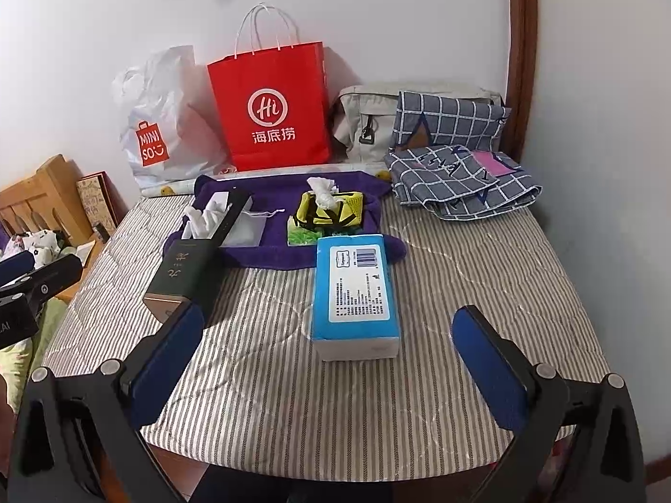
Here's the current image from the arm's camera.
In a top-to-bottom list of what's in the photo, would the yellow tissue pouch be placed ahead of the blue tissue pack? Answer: Yes
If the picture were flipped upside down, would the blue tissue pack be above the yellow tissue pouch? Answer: Yes
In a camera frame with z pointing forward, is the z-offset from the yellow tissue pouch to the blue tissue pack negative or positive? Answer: Negative
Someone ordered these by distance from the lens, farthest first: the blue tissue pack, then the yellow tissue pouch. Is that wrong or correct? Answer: Wrong
